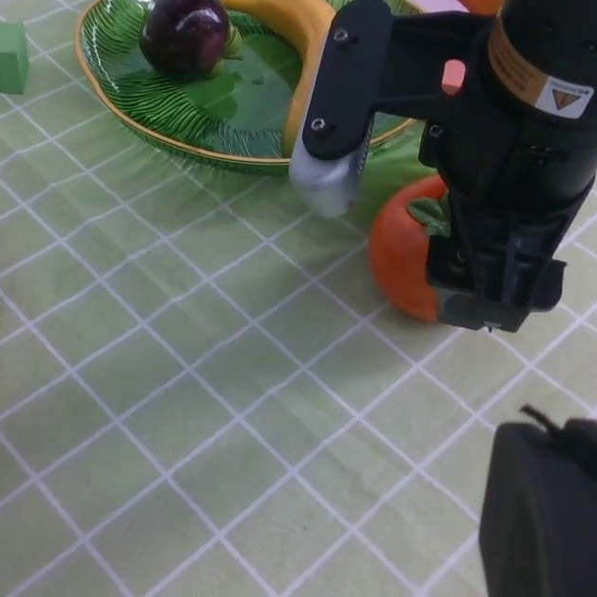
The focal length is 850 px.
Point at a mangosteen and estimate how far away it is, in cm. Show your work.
Position in the image: (185, 26)
Opposite edges: (142, 52), (226, 10)
Span in the image = √((226 − 142)² + (52 − 10)²) = 94 px
True span ≈ 6.6 cm
Distance = focal length × true span ÷ span in the image = 850 × 6.6 ÷ 94 = 59.7 cm
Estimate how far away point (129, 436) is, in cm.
42.2
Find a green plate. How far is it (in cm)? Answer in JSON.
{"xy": [101, 79], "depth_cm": 59.1}
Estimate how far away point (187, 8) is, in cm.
57.8
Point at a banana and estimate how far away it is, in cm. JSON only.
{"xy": [302, 23], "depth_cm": 59.1}
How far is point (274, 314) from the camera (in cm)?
48.1
